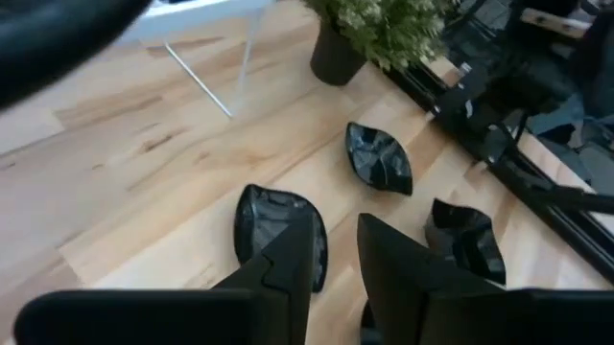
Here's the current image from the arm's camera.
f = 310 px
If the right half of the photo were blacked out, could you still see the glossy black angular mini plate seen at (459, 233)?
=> No.
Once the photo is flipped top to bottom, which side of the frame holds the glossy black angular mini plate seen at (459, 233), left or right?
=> Right.
